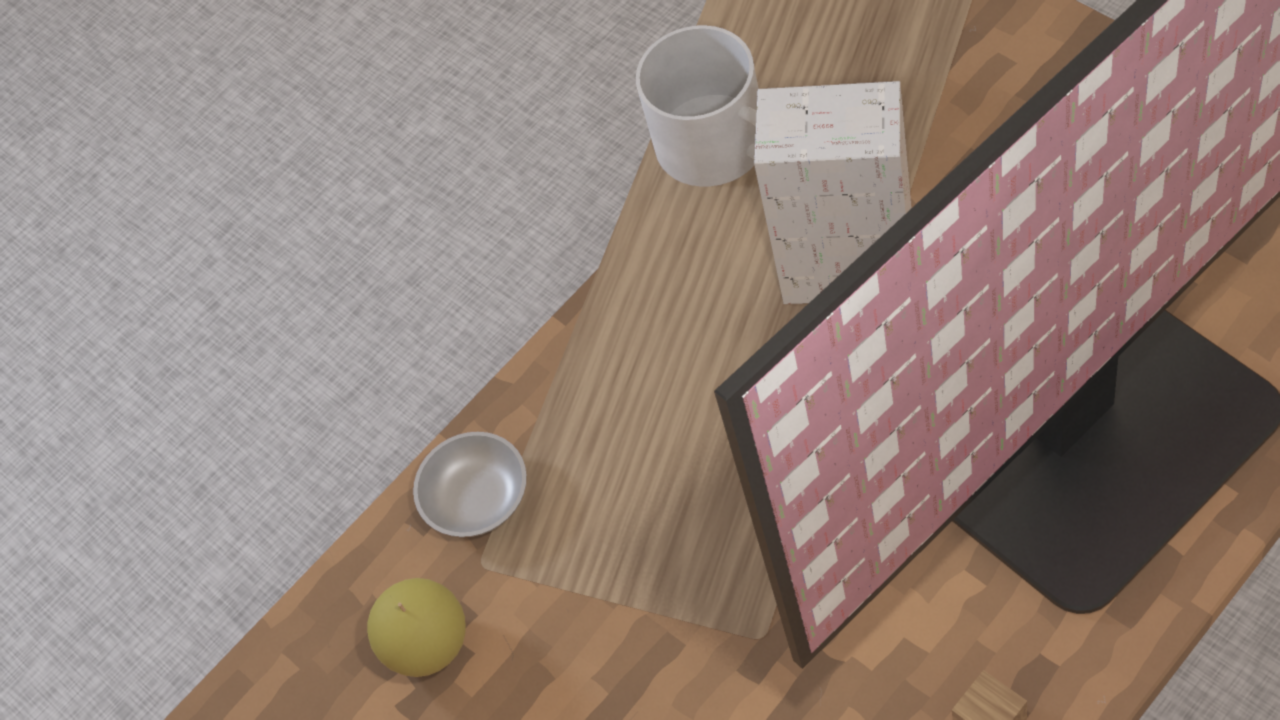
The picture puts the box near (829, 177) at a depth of 4 ft.
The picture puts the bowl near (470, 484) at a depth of 4 ft.
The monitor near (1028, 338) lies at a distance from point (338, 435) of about 4 ft.
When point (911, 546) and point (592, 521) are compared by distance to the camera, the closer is point (911, 546).
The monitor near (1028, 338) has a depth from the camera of 3 ft.
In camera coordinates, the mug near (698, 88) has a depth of 5 ft.
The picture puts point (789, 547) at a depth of 3 ft.
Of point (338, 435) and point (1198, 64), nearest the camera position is point (1198, 64).
